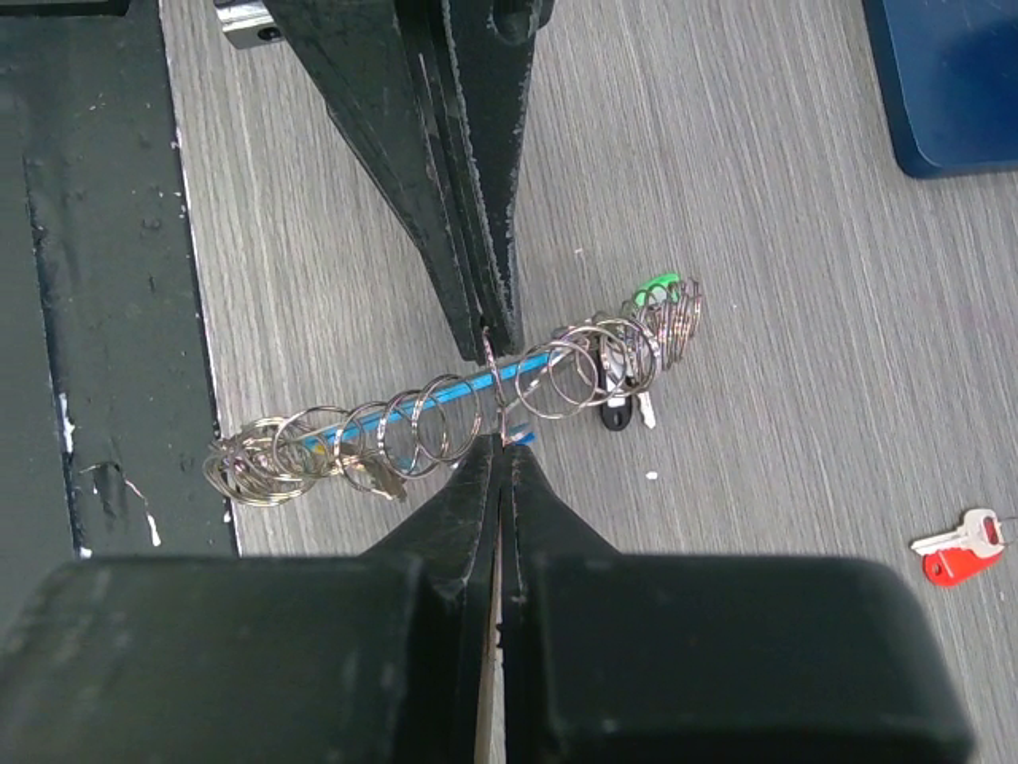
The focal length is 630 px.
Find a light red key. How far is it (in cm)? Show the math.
Pixel: (959, 549)
Opposite edges: (953, 531), (977, 574)
Size in pixels = √((977 - 953)² + (574 - 531)²) = 49 px
Real size ≈ 2.5 cm
Depth = focal length · real size / size in pixels = 630 · 2.5 / 49 = 32.1 cm
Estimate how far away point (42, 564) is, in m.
0.249
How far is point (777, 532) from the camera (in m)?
0.305
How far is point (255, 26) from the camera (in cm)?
14.4
